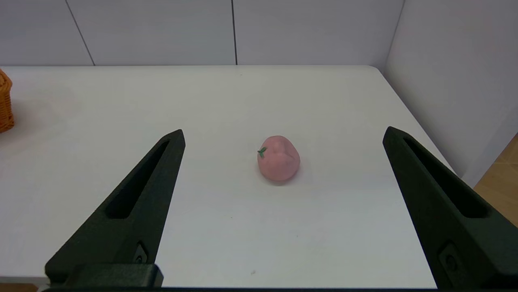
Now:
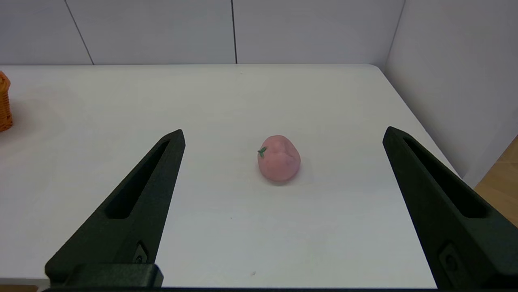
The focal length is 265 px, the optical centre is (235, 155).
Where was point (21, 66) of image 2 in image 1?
[22, 66]
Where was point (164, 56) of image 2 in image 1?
[164, 57]
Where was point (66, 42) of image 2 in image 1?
[67, 43]
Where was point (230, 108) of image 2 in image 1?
[230, 108]
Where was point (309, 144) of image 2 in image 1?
[309, 145]
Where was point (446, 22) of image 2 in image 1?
[445, 23]
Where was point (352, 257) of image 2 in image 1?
[351, 257]
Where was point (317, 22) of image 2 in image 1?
[316, 23]
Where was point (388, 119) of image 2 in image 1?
[388, 119]
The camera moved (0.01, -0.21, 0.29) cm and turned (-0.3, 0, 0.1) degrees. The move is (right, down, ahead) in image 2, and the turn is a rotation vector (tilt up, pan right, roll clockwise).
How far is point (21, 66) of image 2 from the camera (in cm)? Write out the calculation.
Match in image 1: (22, 66)
Lens distortion: too large to triangulate
Depth by eye ≈ 84.2 cm
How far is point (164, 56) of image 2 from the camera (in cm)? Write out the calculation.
Match in image 1: (164, 57)
Lens distortion: small
Corrected for the turn = (164, 57) rotated by (0.3, 0, -0.1) degrees = (164, 56)
Disparity in x = 164 − 164 = 0 px, too small to triangulate
Depth by eye ≈ 80.6 cm
